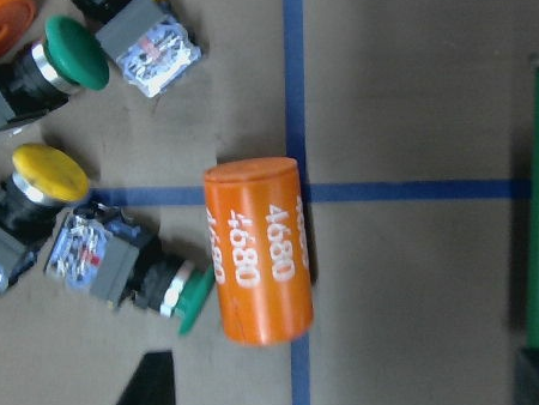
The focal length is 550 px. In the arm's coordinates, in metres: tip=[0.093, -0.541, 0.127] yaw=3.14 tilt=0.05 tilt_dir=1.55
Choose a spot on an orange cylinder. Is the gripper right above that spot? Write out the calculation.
Orange cylinder: pixel (254, 203)
Going straight down, the gripper lands at: (327, 226)
Offset right in the image: about -0.034 m
Offset up in the image: about 0.023 m
Image right, in the arm's axes = (cos(yaw), sin(yaw)) = (cos(3.14), sin(3.14)) = (-1.000, 0.002)
Image up, in the arm's axes = (-sin(yaw), cos(yaw)) = (-0.002, -1.000)
Move = offset right * image right + offset up * image up = -0.034 * (-1.000, 0.002) + 0.023 * (-0.002, -1.000) = (0.034, -0.023) m
New position = tip + move = (0.093, -0.541) + (0.034, -0.023) = (0.127, -0.564) m
Length of the move = sqrt(0.034^2 + (-0.023)^2) = 0.041 m
Lined up (within 0.02 m)? 0.041 >= 0.02, so no
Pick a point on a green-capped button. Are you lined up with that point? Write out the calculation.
Green-capped button: pixel (76, 53)
Going straight down, the gripper lands at: (327, 226)
Offset right in the image: about -0.111 m
Offset up in the image: about 0.091 m
Image right, in the arm's axes = (cos(yaw), sin(yaw)) = (cos(3.14), sin(3.14)) = (-1.000, 0.002)
Image up, in the arm's axes = (-sin(yaw), cos(yaw)) = (-0.002, -1.000)
Move = offset right * image right + offset up * image up = -0.111 * (-1.000, 0.002) + 0.091 * (-0.002, -1.000) = (0.111, -0.091) m
New position = tip + move = (0.093, -0.541) + (0.111, -0.091) = (0.204, -0.632) m
Length of the move = sqrt(0.111^2 + (-0.091)^2) = 0.144 m
Lined up (within 0.02 m)? 0.144 >= 0.02, so no
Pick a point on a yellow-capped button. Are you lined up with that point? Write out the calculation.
Yellow-capped button: pixel (52, 171)
Going straight down, the gripper lands at: (327, 226)
Offset right in the image: about -0.131 m
Offset up in the image: about 0.036 m
Image right, in the arm's axes = (cos(yaw), sin(yaw)) = (cos(3.14), sin(3.14)) = (-1.000, 0.002)
Image up, in the arm's axes = (-sin(yaw), cos(yaw)) = (-0.002, -1.000)
Move = offset right * image right + offset up * image up = -0.131 * (-1.000, 0.002) + 0.036 * (-0.002, -1.000) = (0.131, -0.036) m
New position = tip + move = (0.093, -0.541) + (0.131, -0.036) = (0.224, -0.577) m
Length of the move = sqrt(0.131^2 + (-0.036)^2) = 0.136 m
Lined up (within 0.02 m)? 0.136 >= 0.02, so no
